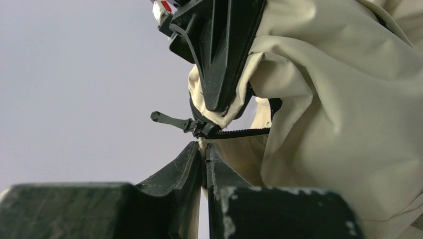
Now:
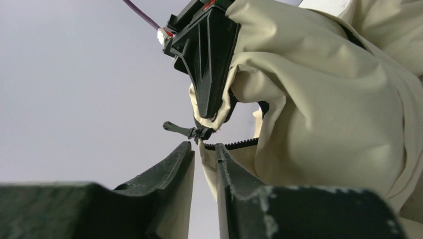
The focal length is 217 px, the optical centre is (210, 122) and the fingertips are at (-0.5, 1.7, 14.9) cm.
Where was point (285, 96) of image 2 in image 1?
[312, 96]
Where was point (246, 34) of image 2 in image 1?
[274, 14]
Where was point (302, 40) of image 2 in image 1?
[342, 28]
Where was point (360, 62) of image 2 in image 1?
[404, 62]
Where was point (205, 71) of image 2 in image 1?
[216, 54]
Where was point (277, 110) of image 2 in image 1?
[298, 111]
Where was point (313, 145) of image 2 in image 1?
[333, 153]
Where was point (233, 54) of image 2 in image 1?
[255, 36]
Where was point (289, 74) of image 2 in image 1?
[323, 69]
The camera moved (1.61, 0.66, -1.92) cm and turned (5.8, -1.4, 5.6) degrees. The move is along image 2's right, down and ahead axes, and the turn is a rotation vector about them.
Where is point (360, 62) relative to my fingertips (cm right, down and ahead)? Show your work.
Same point in image 1: (404, 62)
Lens distortion: small
Without the rotation = (404, 62) rotated by (-5.8, 1.4, -5.6) degrees = (403, 65)
Disparity in x = 403 − 360 = 43 px
Pixels from centre = 403 − 210 = 193 px
Depth = (focal length × move right − pixels from centre × move ahead) ÷ disparity = (217 × 1.61 − 193 × (-1.92)) ÷ 43 = (349.37 − (-370.56)) ÷ 43 = 719.93 ÷ 43 = 16.7 cm
Right of the camera ≈ 11.8 cm
Down from the camera ≈ -4.6 cm
Offset = (right, down, depth) − fingertips = (11.8, -4.6, 16.7) − (-0.5, 1.7, 14.9) = (12.3, -6.3, 1.8) cm
Between the fingers? no
